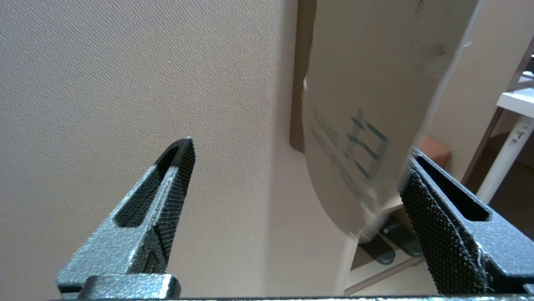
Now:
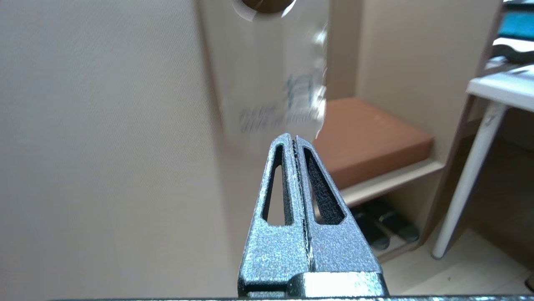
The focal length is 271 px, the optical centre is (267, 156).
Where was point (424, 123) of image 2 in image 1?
[442, 135]
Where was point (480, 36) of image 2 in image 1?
[520, 49]
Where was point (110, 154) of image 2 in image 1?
[133, 169]
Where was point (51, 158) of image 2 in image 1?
[45, 173]
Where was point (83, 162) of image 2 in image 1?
[92, 180]
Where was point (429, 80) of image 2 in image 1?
[453, 90]
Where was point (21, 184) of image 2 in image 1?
out of view
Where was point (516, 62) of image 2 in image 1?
out of view
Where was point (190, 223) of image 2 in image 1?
[225, 257]
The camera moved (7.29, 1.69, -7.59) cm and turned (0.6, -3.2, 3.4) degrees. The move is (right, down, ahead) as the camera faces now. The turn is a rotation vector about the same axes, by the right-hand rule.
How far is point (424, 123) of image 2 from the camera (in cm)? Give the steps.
Same point in image 1: (442, 135)
Lens distortion: small
Without the rotation = (442, 135) rotated by (-0.6, 3.2, -3.4) degrees = (463, 126)
Disparity in x = 463 - 424 = 39 px
Pixels from centre = 463 - 267 = 196 px
Depth = (focal length · move right - pixels from centre · move ahead) / disparity = (271 · 7.29 - 196 · (-7.59)) / 39 = (1975.59 - (-1487.64)) / 39 = 3463.23 / 39 = 88.8 cm
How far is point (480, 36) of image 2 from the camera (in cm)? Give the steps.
Same point in image 1: (520, 49)
Lens distortion: small
Without the rotation = (520, 49) rotated by (-0.6, 3.2, -3.4) degrees = (541, 30)
Disparity in x = 541 - 480 = 61 px
Pixels from centre = 541 - 267 = 274 px
Depth = (focal length · move right - pixels from centre · move ahead) / disparity = (271 · 7.29 - 274 · (-7.59)) / 61 = (1975.59 - (-2079.66)) / 61 = 4055.25 / 61 = 66.5 cm
